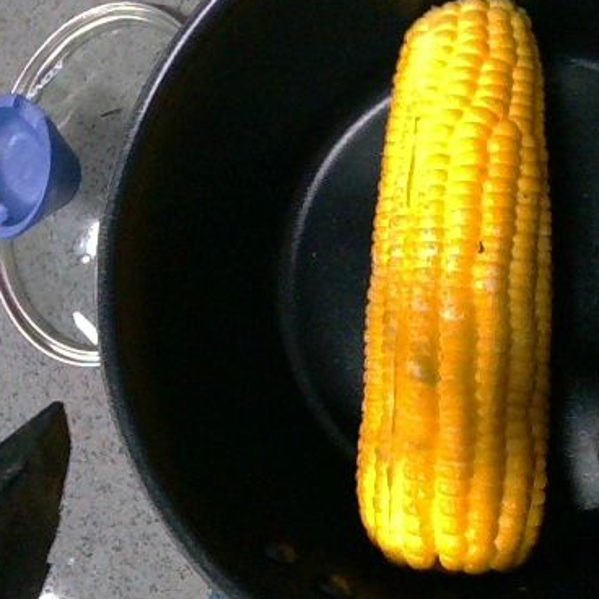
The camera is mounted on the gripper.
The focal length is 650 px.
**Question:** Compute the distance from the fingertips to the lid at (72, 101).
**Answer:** 27.1 centimeters

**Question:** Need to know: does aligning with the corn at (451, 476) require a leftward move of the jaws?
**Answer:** nope

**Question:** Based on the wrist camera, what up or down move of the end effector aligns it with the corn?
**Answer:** down 5.5 centimeters

